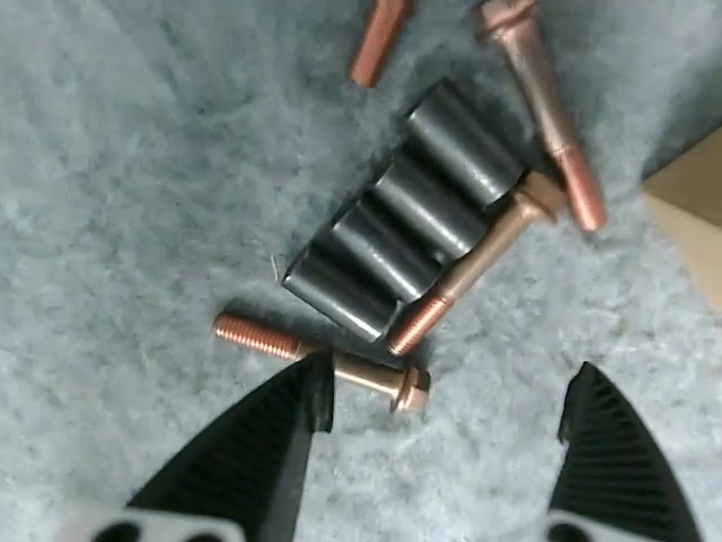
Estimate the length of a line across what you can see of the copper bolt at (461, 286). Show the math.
True size ≈ 7.3 cm
Edges: (403, 353), (553, 183)
Size in pixels = √((553 - 403)² + (353 - 183)²) = 227 px
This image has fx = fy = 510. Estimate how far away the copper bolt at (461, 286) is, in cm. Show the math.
Depth = focal length × true size / size in pixels = 510 × 7.3 / 227 = 16.4 cm
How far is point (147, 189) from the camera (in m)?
0.156
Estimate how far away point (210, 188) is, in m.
0.156
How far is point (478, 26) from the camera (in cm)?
13.8
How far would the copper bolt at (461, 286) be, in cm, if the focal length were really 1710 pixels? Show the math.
Depth = focal length × true size / size in pixels = 1710 × 7.3 / 227 = 55.0 cm
